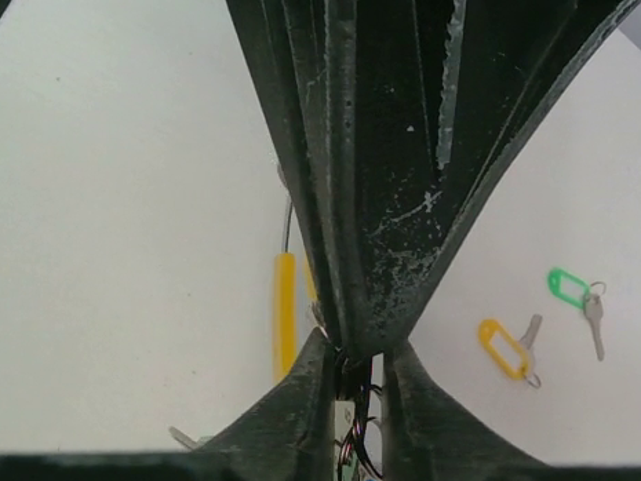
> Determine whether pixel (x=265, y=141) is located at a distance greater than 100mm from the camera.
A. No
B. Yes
B
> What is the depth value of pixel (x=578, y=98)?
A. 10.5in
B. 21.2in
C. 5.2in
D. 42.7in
B
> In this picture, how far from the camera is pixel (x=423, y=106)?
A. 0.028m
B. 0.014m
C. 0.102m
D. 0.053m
C
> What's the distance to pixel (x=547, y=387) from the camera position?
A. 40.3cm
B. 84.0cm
A
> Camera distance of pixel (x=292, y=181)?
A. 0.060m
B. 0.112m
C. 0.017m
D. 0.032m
B
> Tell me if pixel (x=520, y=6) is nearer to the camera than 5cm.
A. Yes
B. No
B
